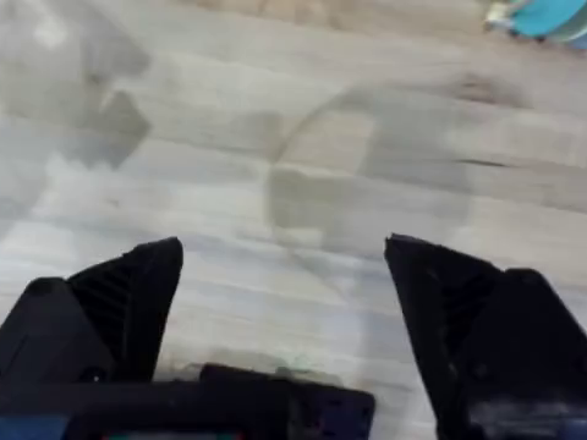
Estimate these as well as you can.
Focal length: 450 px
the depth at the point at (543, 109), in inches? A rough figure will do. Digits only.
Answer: 17
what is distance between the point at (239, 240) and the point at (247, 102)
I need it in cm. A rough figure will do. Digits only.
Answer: 15
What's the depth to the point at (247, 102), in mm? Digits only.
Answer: 450
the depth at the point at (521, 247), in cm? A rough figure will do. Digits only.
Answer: 47
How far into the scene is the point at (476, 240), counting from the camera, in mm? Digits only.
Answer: 472
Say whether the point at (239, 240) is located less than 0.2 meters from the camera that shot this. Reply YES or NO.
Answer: NO
